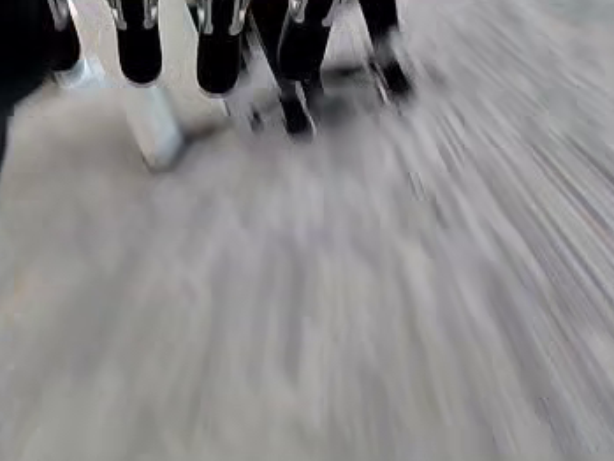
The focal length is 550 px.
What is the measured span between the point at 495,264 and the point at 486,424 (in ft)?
1.200

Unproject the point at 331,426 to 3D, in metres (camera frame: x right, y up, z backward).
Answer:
(0.032, -0.286, -0.832)

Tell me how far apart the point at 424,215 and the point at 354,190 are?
0.824 feet

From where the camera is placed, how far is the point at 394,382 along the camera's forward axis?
2.907 feet

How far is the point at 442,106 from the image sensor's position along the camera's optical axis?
1810 mm

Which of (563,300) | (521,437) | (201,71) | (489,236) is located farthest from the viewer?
(489,236)

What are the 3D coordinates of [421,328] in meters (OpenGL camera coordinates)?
(0.182, -0.163, -0.984)

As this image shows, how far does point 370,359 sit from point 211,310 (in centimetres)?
37.0

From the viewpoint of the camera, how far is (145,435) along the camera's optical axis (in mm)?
878

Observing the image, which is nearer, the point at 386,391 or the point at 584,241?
the point at 386,391

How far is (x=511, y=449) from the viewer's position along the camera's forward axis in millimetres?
761

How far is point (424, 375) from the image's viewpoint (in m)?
0.887

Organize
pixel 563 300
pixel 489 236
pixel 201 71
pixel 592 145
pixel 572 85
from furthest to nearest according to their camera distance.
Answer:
pixel 572 85
pixel 592 145
pixel 489 236
pixel 563 300
pixel 201 71

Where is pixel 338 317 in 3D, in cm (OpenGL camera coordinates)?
(5.4, -16.1, -105.2)

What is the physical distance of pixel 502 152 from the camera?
1460 millimetres

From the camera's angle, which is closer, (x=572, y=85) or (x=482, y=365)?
(x=482, y=365)

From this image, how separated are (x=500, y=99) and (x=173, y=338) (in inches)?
46.61

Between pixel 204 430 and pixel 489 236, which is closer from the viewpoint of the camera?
pixel 204 430

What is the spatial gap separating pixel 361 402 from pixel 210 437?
0.237m

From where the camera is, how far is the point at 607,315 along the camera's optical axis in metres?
0.927

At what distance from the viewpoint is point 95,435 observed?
0.896 metres

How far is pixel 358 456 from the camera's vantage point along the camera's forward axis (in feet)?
2.568

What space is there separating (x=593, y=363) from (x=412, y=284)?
1.027ft
